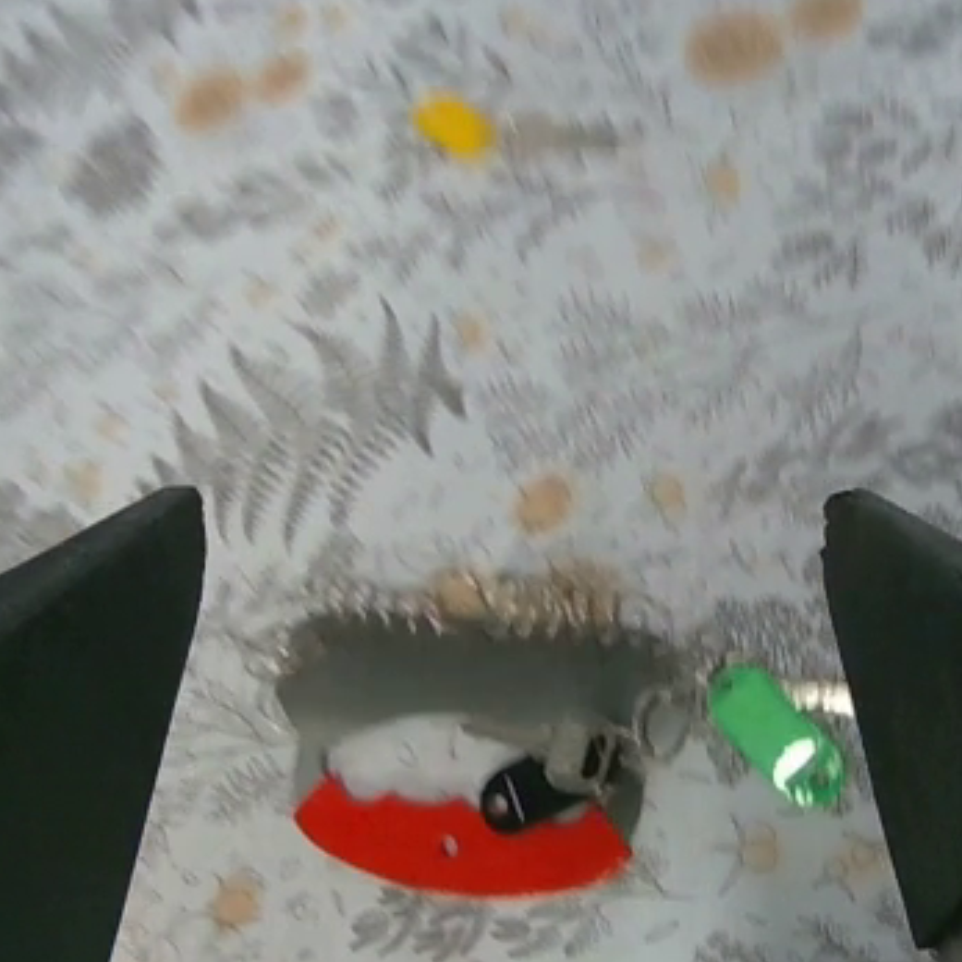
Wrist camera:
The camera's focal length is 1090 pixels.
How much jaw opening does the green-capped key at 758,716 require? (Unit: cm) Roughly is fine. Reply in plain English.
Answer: In reality, the green-capped key at 758,716 is 2 cm wide.
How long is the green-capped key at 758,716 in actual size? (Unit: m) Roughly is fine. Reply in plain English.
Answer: Measured along its longest side, the green-capped key at 758,716 is about 0.05 m.
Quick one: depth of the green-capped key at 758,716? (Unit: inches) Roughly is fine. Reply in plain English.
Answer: Looking through the camera, the green-capped key at 758,716 is about 13 in away.
